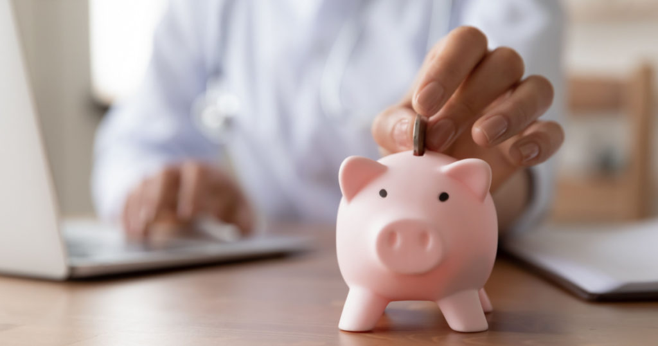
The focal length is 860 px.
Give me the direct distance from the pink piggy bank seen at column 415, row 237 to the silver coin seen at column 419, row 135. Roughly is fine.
about 5 cm

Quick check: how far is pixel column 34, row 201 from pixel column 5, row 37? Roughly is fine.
about 9 cm

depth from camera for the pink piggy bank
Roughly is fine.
about 38 cm

